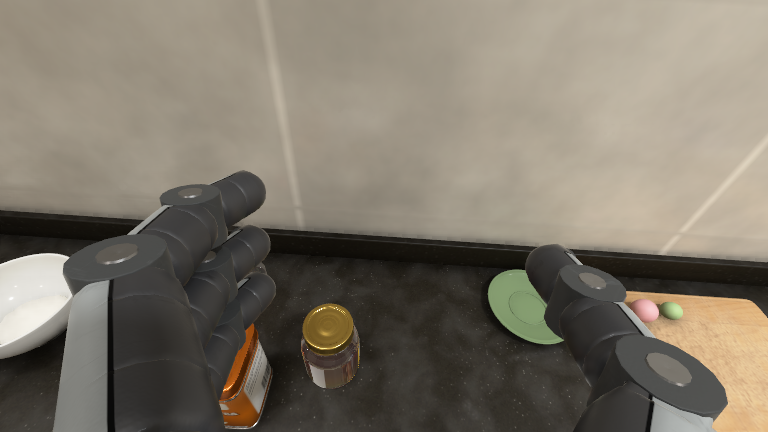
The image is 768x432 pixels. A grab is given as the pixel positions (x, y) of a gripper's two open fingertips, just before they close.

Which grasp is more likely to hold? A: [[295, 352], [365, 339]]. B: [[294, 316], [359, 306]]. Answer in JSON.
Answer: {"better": "A", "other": "slips"}

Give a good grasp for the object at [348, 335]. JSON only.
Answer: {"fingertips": [[293, 350], [366, 334]]}

